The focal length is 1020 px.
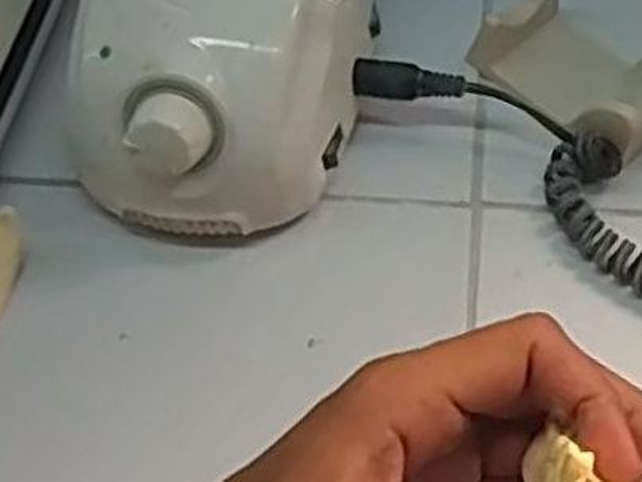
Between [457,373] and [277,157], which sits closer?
[457,373]

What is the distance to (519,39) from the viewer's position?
455 mm

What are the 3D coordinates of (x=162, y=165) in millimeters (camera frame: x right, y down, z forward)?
(-56, -27, 376)

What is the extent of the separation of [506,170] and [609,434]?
17.9 centimetres

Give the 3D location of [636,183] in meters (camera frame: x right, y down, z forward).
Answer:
(0.132, -0.024, 0.413)

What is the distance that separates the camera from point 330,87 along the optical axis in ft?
1.308

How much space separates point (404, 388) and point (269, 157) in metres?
0.133

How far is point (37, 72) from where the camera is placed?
1.494 ft

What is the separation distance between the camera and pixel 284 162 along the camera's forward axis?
1.278 ft

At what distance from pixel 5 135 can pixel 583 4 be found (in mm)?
262

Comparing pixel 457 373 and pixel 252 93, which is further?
pixel 252 93

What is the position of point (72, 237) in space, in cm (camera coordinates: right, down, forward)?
(-9.7, -0.2, 42.1)

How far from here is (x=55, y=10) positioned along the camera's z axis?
0.461 m

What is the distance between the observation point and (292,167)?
0.392 meters

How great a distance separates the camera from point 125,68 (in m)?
0.384

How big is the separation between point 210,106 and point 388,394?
5.59 inches

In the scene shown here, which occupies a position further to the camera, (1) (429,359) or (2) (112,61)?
(2) (112,61)

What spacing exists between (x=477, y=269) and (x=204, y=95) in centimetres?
12.5

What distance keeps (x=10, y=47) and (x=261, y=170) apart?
0.397 feet

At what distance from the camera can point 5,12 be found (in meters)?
0.421

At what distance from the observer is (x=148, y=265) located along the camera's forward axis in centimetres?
42.2
